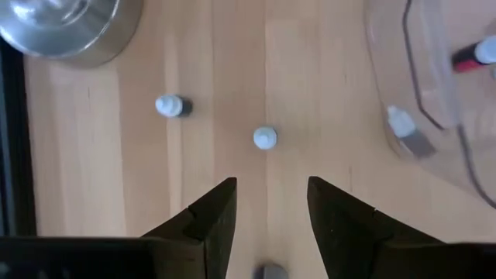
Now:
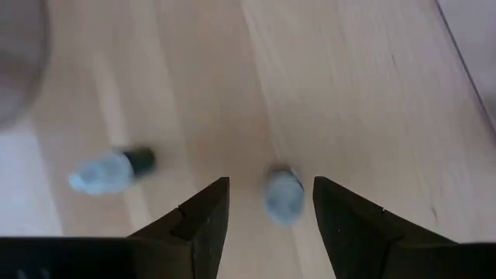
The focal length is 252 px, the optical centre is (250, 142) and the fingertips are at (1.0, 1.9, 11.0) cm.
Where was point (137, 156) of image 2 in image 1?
[184, 102]
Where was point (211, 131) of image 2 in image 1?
[231, 97]
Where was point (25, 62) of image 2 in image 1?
[124, 29]
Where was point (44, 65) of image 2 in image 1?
[134, 33]
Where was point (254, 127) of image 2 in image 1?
[257, 101]
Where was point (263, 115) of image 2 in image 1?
[263, 95]
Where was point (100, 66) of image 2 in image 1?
[170, 41]
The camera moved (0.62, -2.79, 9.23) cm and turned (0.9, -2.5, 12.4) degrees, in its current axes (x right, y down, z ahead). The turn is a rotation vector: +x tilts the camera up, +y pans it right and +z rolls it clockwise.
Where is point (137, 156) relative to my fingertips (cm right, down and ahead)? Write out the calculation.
In image 1: (184, 102)
Lens distortion: small
Without the rotation = (184, 102) rotated by (-0.9, 2.5, -12.4) degrees = (189, 120)
Shift in x = 189 - 137 = 52 px
Pixels from centre = 189 - 250 = -61 px
Depth = (focal length · move right - pixels from centre · move ahead) / shift = (252 · 0.62 - (-61) · 9.23) / 52 = (156.24 - (-563.03)) / 52 = 719.27 / 52 = 13.8 cm
Right of the camera = (x - centre x) · depth / focal length = (137 - 250) · 13.8 / 252 = -6.2 cm
Down from the camera = (y - centre y) · depth / focal length = (156 - 142) · 13.8 / 252 = 0.8 cm
From the fingertips = (right, down, depth) - fingertips = (-6.2, 0.8, 13.8) - (1.0, 1.9, 11.0) = (-7.2, -1.1, 2.8) cm
Between the fingers? no
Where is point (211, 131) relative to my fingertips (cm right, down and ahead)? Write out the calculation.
In image 1: (231, 97)
Lens distortion: small
Without the rotation = (231, 97) rotated by (-0.9, 2.5, -12.4) degrees = (233, 105)
Shift in y = 105 - 131 = -26 px
Pixels from centre = 105 - 142 = -37 px
Depth = (focal length · move down - pixels from centre · move ahead) / shift = (252 · (-2.79) - (-37) · 9.23) / (-26) = (-703.08 - (-341.51)) / (-26) = -361.57 / (-26) = 13.9 cm
Right of the camera = (x - centre x) · depth / focal length = (211 - 250) · 13.9 / 252 = -2.2 cm
Down from the camera = (y - centre y) · depth / focal length = (131 - 142) · 13.9 / 252 = -0.6 cm
From the fingertips = (right, down, depth) - fingertips = (-2.2, -0.6, 13.9) - (1.0, 1.9, 11.0) = (-3.2, -2.5, 2.9) cm
Between the fingers? no
